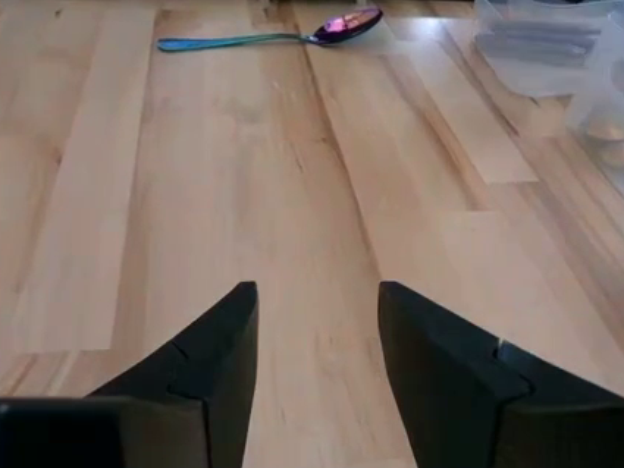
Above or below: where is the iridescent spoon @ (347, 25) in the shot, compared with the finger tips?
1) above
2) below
1
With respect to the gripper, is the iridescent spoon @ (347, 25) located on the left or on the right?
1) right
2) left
1
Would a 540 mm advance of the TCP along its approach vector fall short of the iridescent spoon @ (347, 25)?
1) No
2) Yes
1
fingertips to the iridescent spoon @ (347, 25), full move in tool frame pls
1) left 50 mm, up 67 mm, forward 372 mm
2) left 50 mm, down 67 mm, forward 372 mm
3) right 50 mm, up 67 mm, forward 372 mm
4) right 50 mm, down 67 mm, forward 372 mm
3
